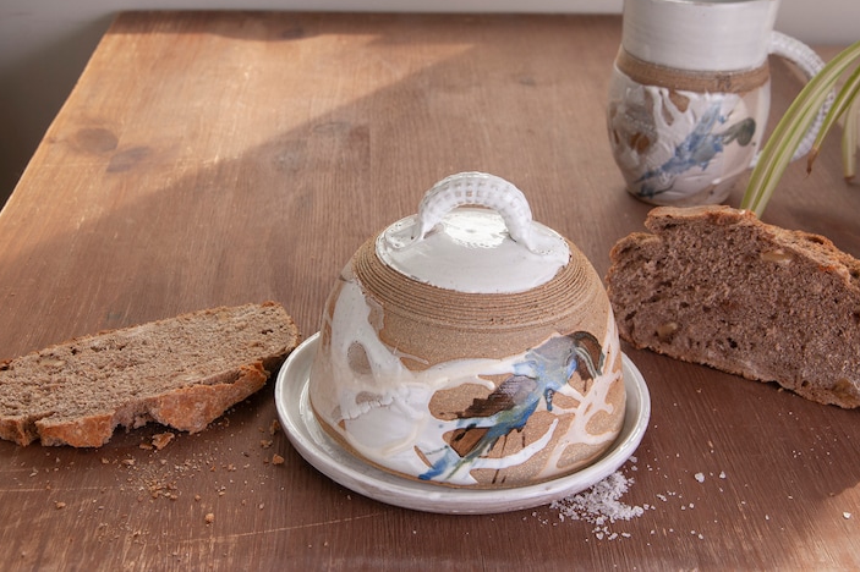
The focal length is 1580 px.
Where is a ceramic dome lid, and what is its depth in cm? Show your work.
Pixel: (474, 238)
Opposite edges: (381, 234), (569, 248)
Apparent size = √((569 - 381)² + (248 - 234)²) = 189 px
Real size ≈ 7.5 cm
Depth = focal length · real size / apparent size = 1580 · 7.5 / 189 = 62.7 cm
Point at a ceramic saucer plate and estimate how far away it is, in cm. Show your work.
Pixel: (428, 491)
Opposite edges: (289, 436), (623, 462)
Apparent size = √((623 - 289)² + (462 - 436)²) = 335 px
Real size ≈ 13.3 cm
Depth = focal length · real size / apparent size = 1580 · 13.3 / 335 = 62.7 cm
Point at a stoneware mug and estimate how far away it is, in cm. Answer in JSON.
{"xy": [695, 80], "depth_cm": 83.2}
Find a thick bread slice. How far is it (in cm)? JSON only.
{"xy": [138, 375], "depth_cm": 68.6}
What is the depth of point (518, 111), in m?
1.038
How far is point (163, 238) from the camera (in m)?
0.836
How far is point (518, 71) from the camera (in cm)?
112.1
